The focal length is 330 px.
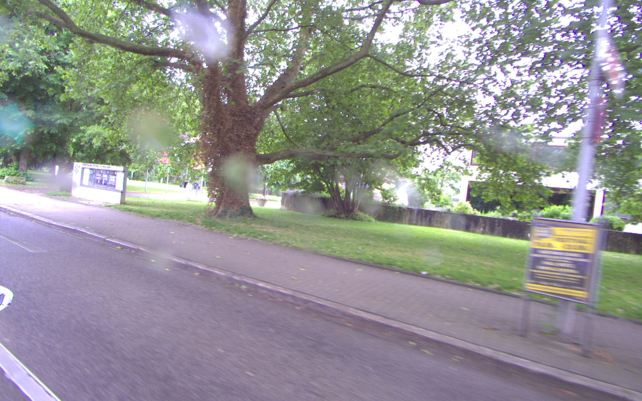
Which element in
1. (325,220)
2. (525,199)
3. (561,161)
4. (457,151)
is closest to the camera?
(561,161)

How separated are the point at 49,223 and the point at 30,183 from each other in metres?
21.1

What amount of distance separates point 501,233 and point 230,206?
753 inches

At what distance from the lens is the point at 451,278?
6952 millimetres

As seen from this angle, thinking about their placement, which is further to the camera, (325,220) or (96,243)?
(325,220)

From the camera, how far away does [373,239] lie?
1271 cm

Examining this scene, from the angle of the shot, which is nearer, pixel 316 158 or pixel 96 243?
pixel 96 243

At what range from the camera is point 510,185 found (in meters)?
14.5

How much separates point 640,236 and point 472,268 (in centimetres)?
1994

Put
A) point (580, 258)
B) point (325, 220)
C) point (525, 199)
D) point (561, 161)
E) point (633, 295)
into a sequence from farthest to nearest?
1. point (325, 220)
2. point (525, 199)
3. point (561, 161)
4. point (633, 295)
5. point (580, 258)

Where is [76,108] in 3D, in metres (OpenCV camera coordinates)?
(-22.79, -9.05, 30.58)

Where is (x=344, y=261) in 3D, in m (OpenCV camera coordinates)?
(0.54, 1.23, 8.02)

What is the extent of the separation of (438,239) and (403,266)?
862cm

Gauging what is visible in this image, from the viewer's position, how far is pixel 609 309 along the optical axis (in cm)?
576

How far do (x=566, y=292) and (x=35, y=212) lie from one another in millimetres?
15135

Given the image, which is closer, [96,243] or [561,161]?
[96,243]

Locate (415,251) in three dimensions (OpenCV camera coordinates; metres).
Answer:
(2.87, 1.23, 10.18)

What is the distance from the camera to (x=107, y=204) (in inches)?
613

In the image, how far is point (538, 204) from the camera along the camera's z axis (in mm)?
13378

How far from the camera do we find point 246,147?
13.0 m

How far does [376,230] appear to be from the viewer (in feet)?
55.6

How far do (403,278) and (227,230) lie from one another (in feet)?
19.8

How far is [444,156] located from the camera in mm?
16248
